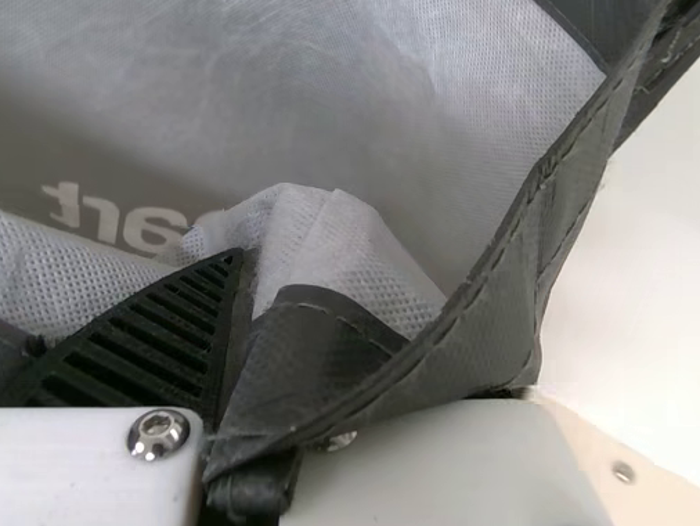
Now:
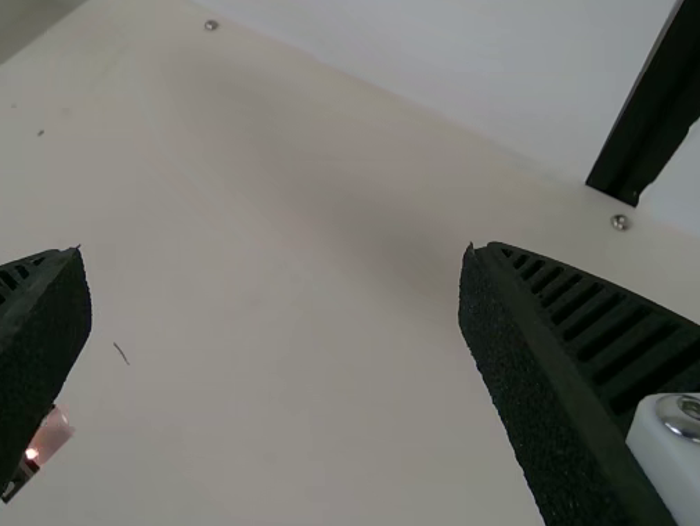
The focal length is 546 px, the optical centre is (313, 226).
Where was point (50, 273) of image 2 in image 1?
on the gripper
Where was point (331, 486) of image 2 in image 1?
out of view
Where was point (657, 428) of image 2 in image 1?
on the gripper
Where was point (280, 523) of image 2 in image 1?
out of view
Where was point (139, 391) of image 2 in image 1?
out of view
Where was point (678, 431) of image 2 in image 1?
on the gripper
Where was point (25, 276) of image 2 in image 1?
on the gripper
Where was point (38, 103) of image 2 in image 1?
out of view
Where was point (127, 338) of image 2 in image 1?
out of view
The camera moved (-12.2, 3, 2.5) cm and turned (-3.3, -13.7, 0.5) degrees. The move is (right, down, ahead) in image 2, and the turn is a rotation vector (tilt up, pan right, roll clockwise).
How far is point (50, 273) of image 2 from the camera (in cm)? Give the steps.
Match in image 1: it moves with the camera, so can't triangulate
Depth ~ 10.1 cm
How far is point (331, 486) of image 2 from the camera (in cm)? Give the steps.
Match in image 1: out of view, so can't triangulate
Depth ~ 33.4 cm
